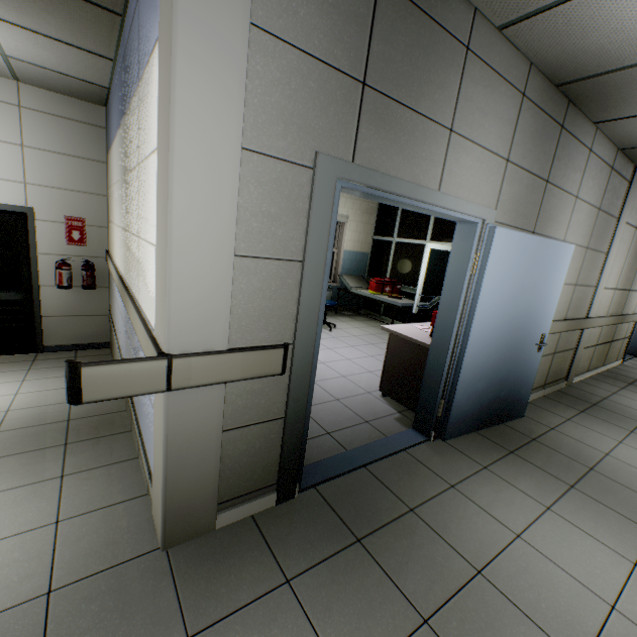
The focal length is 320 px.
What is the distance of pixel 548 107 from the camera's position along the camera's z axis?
2.82 metres

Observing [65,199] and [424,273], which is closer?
[65,199]

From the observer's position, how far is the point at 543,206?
3.24 m

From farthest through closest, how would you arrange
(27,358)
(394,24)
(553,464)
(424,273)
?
1. (424,273)
2. (27,358)
3. (553,464)
4. (394,24)

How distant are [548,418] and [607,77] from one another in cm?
350

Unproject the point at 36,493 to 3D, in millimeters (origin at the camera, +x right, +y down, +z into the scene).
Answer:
(-1865, 1154, 2153)

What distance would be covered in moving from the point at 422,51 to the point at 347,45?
57cm

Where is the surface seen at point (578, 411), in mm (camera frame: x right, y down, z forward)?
(3470, 1234, 4296)

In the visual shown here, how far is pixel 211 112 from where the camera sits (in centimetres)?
135

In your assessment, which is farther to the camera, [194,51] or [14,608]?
[14,608]

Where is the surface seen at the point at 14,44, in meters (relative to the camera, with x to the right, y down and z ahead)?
(-3.13, -2.82, 3.32)

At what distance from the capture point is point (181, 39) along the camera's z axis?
48.3 inches

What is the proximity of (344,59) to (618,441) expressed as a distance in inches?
184

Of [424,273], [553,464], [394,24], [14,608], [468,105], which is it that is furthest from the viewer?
[424,273]

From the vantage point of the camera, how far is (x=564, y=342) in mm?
4678

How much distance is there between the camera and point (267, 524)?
6.63ft

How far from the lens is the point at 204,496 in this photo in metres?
1.83

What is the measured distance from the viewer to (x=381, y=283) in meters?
7.26

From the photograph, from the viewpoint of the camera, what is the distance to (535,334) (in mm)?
3471

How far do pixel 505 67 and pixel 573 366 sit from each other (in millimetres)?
4702

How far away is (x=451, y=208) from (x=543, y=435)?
282 cm

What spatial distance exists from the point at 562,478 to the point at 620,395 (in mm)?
3460
